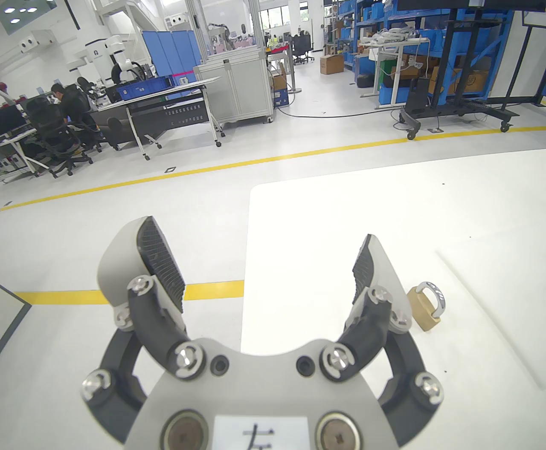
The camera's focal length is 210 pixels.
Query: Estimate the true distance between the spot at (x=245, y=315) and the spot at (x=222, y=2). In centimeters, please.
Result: 350.7 cm
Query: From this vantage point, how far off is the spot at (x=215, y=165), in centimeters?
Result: 219.0 cm
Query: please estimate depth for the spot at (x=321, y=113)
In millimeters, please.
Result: 2812 mm
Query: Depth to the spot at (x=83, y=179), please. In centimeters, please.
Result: 259.3 cm
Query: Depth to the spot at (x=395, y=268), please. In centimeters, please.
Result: 29.6 cm
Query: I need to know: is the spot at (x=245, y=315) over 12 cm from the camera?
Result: yes
